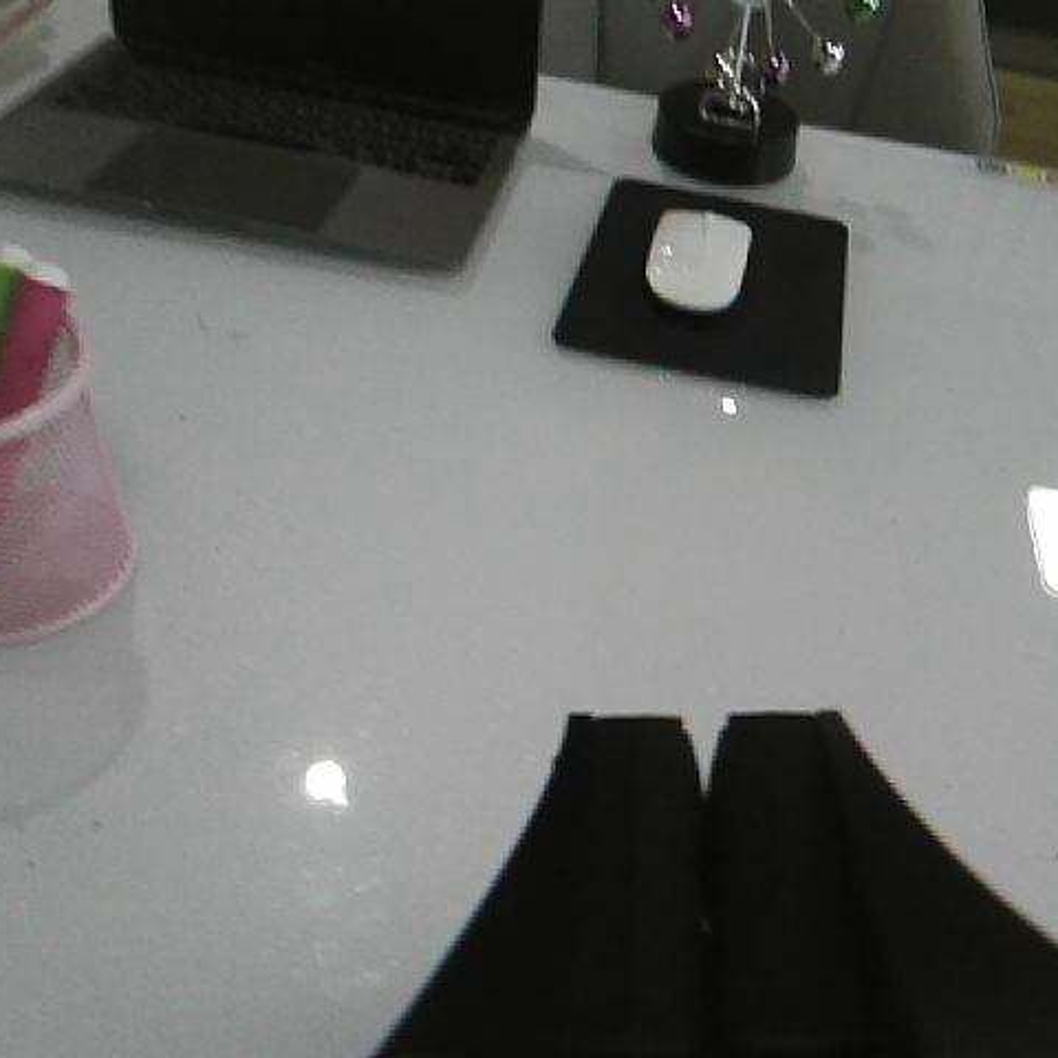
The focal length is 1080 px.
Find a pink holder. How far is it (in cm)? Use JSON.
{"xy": [60, 534], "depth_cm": 40.0}
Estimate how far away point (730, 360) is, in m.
0.62
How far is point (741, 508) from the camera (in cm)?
52.9
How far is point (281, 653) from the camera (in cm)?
42.7
